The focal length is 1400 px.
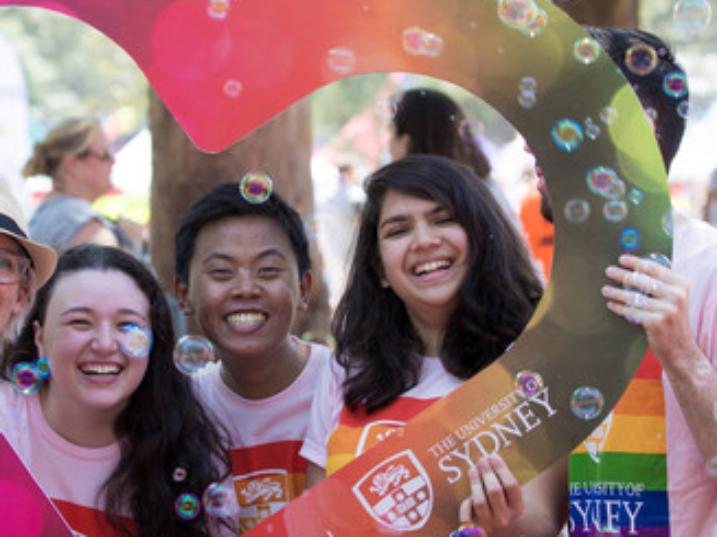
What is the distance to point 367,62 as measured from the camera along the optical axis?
2.55 metres

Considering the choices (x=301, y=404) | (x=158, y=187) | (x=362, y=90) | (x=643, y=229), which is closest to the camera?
(x=643, y=229)

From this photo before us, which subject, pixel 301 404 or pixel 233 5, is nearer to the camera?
pixel 233 5

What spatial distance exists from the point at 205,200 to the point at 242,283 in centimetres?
26

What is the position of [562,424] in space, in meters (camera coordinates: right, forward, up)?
(0.35, 2.46, -0.27)

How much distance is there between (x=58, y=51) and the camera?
52.3 m

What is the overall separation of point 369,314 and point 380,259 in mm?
114

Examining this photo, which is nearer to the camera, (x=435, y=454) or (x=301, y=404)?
(x=435, y=454)

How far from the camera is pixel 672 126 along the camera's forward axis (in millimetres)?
2609

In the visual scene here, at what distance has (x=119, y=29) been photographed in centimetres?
251

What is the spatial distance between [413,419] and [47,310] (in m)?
0.78

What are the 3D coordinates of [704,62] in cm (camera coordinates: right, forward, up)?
(1251, 5196, 745)

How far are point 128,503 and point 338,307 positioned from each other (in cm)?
59

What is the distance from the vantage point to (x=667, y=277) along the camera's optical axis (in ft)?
7.90

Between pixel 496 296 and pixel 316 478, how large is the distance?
51 cm

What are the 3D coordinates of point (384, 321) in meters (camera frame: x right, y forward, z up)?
(0.05, 2.80, -0.11)

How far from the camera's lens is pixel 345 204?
12017 mm

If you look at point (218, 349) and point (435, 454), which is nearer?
point (435, 454)

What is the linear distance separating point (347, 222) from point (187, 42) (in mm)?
8285

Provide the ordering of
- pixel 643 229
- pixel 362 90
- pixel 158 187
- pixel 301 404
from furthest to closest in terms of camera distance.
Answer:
pixel 362 90 > pixel 158 187 > pixel 301 404 > pixel 643 229

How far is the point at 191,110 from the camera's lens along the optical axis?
8.26ft

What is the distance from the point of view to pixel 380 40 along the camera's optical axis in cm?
252

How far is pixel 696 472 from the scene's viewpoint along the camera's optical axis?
2485mm
